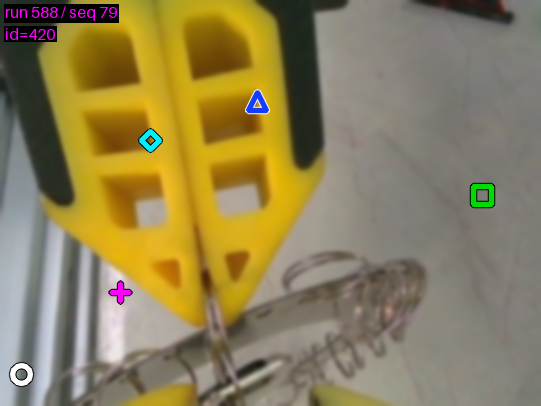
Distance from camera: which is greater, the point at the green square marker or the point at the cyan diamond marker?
the point at the green square marker
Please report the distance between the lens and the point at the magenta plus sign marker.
265 mm
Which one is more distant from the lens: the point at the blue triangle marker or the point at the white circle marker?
the point at the white circle marker
